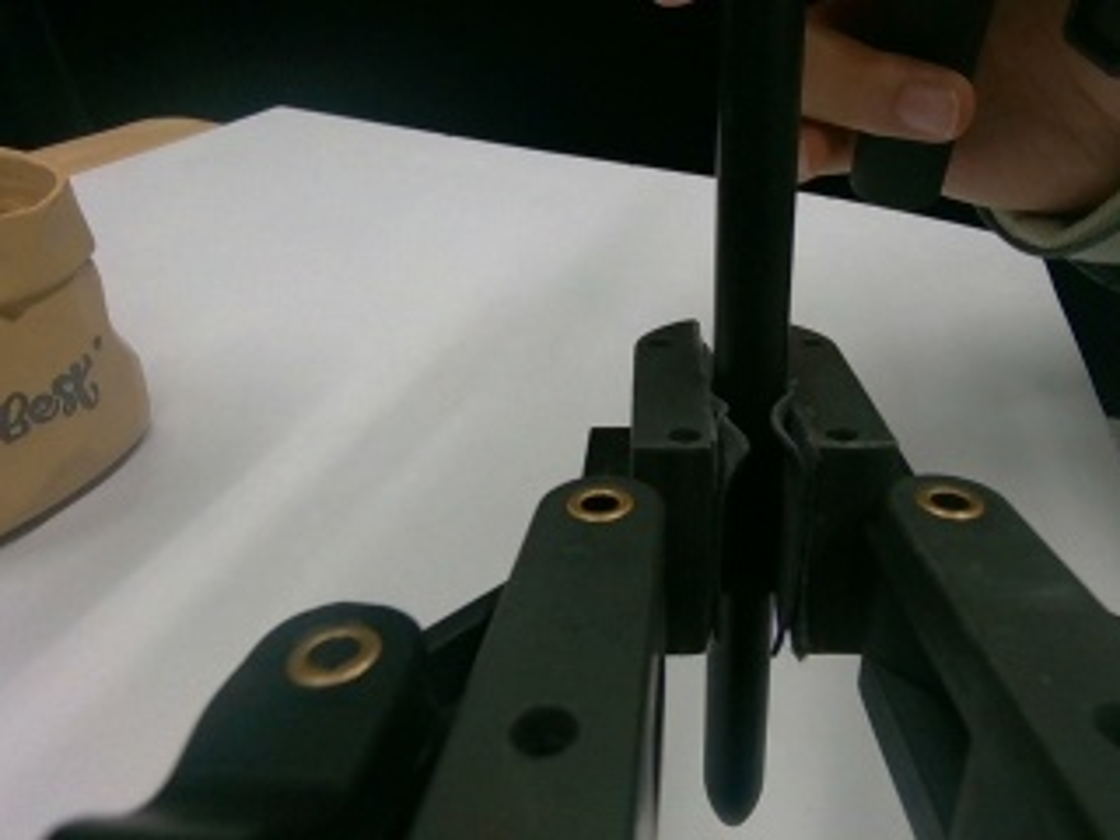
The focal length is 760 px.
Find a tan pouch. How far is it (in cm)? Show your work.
Pixel: (40, 376)
Edge pixels: (41, 516), (42, 166)
Span in pixels = sqrt((42 - 41)^2 + (516 - 166)^2) = 350 px
Real span: about 9.0 cm
Depth = focal length * real span / span in pixels = 760 * 9.0 / 350 = 19.5 cm
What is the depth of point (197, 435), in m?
0.234
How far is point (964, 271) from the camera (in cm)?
41.0
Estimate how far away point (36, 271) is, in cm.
17.7
